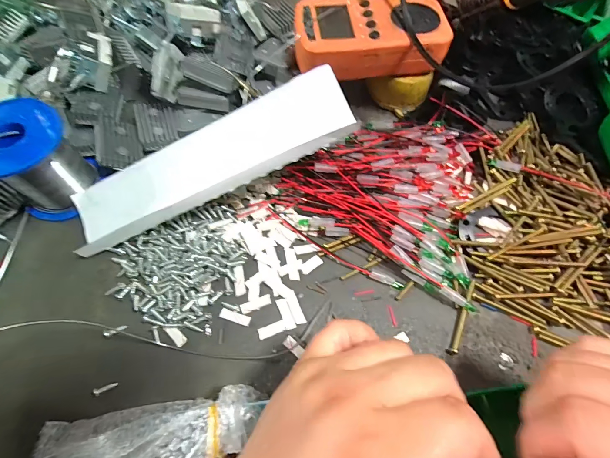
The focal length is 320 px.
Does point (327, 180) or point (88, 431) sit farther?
point (327, 180)

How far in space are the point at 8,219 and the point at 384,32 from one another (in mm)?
334

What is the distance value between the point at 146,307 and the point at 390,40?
27.7 cm

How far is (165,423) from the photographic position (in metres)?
0.178

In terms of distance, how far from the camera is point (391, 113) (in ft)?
1.026

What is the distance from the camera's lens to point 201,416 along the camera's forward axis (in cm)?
18.0

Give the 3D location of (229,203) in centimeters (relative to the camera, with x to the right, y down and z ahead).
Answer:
(-6.4, -2.1, 26.5)

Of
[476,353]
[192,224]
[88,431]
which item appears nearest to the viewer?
[88,431]

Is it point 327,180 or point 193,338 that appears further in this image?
point 327,180

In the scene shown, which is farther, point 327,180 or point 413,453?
point 327,180

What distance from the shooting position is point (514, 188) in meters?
0.272

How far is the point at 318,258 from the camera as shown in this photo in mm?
247

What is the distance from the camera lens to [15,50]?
0.293 metres

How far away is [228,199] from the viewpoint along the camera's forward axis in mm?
266

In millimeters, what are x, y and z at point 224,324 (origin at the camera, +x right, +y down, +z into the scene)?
(-56, 67, 221)

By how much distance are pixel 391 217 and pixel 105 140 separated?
24.0 cm

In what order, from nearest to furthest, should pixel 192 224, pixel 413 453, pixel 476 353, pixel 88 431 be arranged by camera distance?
pixel 413 453
pixel 88 431
pixel 476 353
pixel 192 224

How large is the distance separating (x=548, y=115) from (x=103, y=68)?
40.8cm

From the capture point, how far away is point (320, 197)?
258 millimetres

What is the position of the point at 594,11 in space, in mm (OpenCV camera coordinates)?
(323, -243, 352)

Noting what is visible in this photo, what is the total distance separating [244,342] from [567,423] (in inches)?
6.74

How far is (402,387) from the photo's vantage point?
0.123 meters

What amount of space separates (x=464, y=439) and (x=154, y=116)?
1.031 ft
